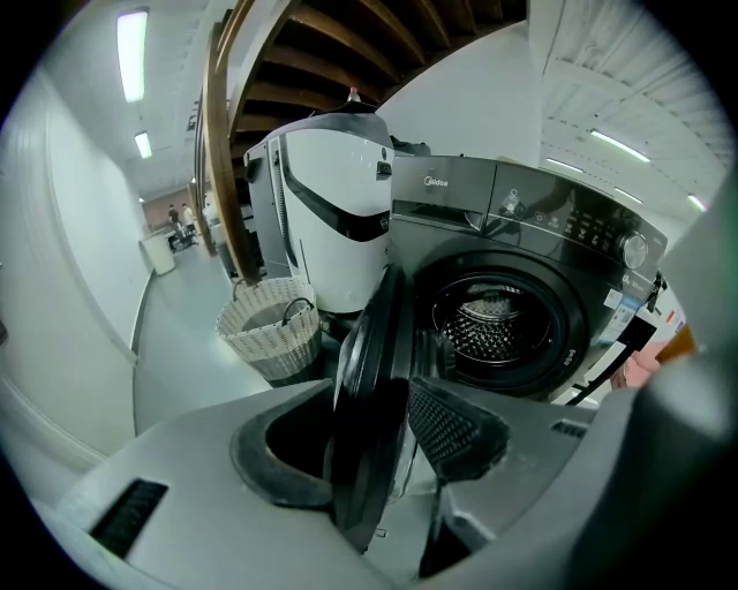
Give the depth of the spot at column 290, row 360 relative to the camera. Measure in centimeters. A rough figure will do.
62 cm
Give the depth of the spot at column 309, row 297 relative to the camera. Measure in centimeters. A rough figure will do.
72 cm
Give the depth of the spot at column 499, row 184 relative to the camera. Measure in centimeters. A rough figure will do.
22 cm
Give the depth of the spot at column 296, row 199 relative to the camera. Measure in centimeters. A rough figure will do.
58 cm
